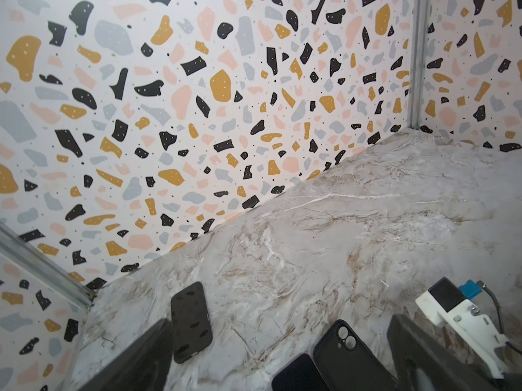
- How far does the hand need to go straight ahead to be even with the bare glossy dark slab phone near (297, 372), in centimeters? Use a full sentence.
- The forward distance from the fingertips along the approach axis to the bare glossy dark slab phone near (297, 372) is 13.2cm.
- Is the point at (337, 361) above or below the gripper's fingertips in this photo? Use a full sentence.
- The point at (337, 361) appears below the gripper's fingertips in the photo.
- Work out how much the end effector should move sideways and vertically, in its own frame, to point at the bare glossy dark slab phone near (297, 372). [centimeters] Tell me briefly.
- Move the gripper 2.8cm right and 27.4cm down.
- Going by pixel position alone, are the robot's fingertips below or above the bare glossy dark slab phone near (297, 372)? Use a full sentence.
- The robot's fingertips appear above the bare glossy dark slab phone near (297, 372) in the picture.
